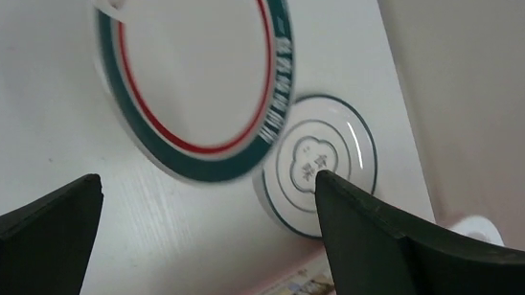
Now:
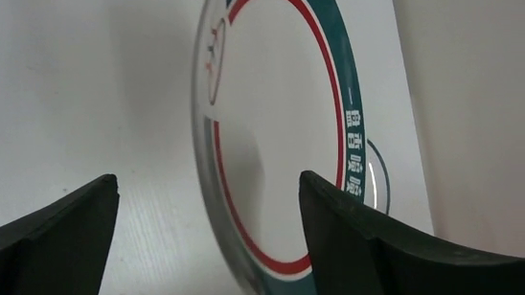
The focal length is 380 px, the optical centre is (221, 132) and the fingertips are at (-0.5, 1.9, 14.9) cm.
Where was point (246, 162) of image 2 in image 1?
[163, 84]
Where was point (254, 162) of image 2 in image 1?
[169, 86]
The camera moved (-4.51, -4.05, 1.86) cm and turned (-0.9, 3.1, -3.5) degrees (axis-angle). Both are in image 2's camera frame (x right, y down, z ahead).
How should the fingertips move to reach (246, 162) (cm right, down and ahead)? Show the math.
Same point in image 1: (163, 84)
Lens distortion: small
Corrected for the turn = (163, 84) rotated by (0.9, -3.1, 3.5) degrees = (145, 73)
Parallax in x = 145 − 246 = -101 px
Pixels from centre = 145 − 221 = -76 px
Depth = (focal length × move right − pixels from centre × move ahead) ÷ parallax = (380 × (-4.51) − (-76) × 1.86) ÷ (-101) = (-1713.8 − (-141.36)) ÷ (-101) = -1572.44 ÷ (-101) = 15.6 cm
Right of the camera = (x − centre x) × depth ÷ focal length = (246 − 221) × 15.6 ÷ 380 = 1.0 cm
Down from the camera = (y − centre y) × depth ÷ focal length = (162 − 132) × 15.6 ÷ 380 = 1.2 cm
Offset = (right, down, depth) − fingertips = (1.0, 1.2, 15.6) − (-0.5, 1.9, 14.9) = (1.5, -0.7, 0.7) cm
Between the fingers? maybe
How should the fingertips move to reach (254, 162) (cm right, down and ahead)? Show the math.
Same point in image 1: (169, 86)
Lens distortion: small
Corrected for the turn = (169, 86) rotated by (0.9, -3.1, 3.5) degrees = (151, 76)
Parallax in x = 151 − 254 = -103 px
Pixels from centre = 151 − 221 = -70 px
Depth = (focal length × move right − pixels from centre × move ahead) ÷ parallax = (380 × (-4.51) − (-70) × 1.86) ÷ (-103) = (-1713.8 − (-130.2)) ÷ (-103) = -1583.6 ÷ (-103) = 15.4 cm
Right of the camera = (x − centre x) × depth ÷ focal length = (254 − 221) × 15.4 ÷ 380 = 1.3 cm
Down from the camera = (y − centre y) × depth ÷ focal length = (162 − 132) × 15.4 ÷ 380 = 1.2 cm
Offset = (right, down, depth) − fingertips = (1.3, 1.2, 15.4) − (-0.5, 1.9, 14.9) = (1.8, -0.7, 0.5) cm
Between the fingers? maybe
